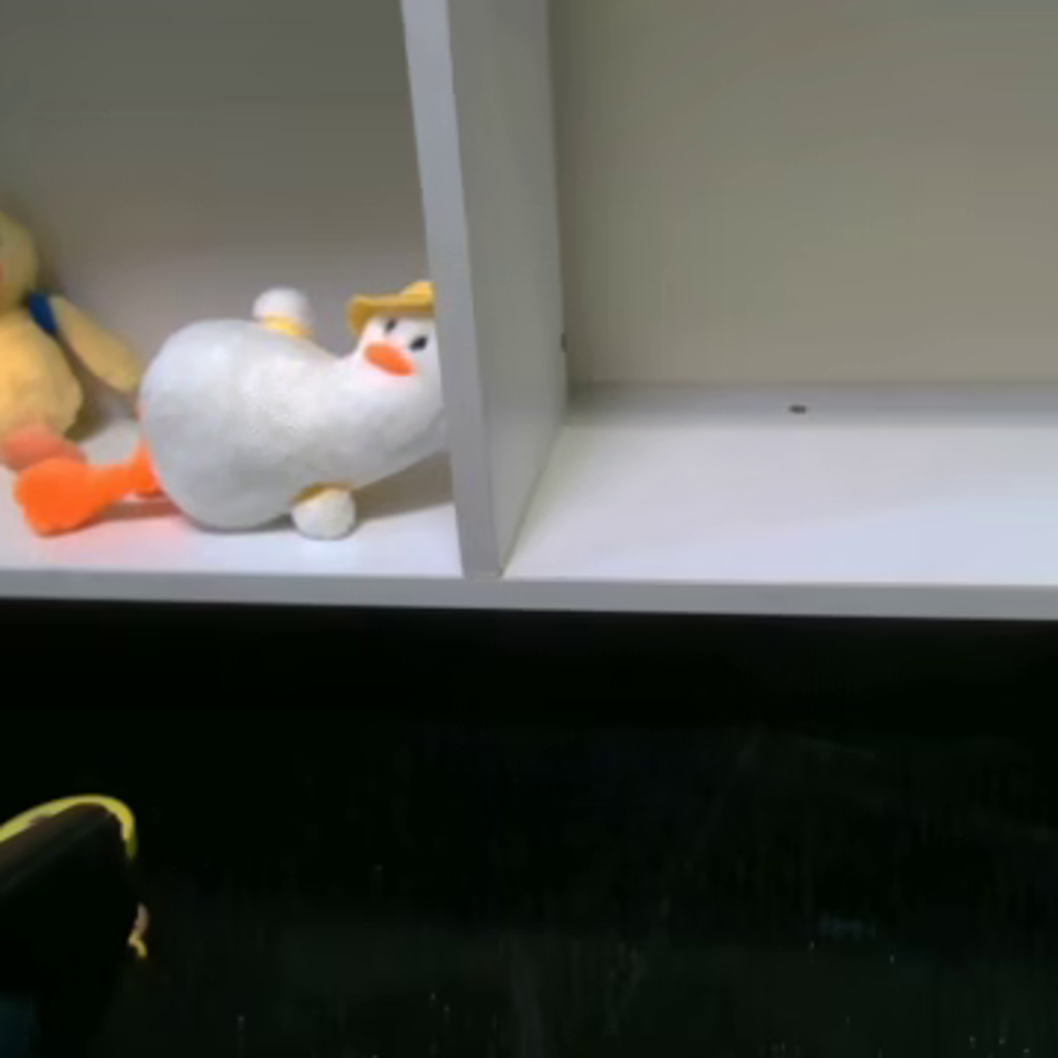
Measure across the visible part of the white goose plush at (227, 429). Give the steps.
Physical size ≈ 7.4 cm
Edges: (221, 321), (233, 527)
Size in the image = √((233 - 221)² + (527 - 321)²) = 206 px
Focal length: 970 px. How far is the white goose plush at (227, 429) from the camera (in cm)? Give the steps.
Depth = focal length · physical size / size in the image = 970 · 7.4 / 206 = 34.8 cm
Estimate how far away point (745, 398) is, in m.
0.47
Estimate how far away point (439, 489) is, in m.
0.38
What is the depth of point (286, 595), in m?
0.33
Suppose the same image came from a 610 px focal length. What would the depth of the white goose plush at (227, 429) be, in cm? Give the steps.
Depth = focal length · physical size / size in the image = 610 · 7.4 / 206 = 21.9 cm
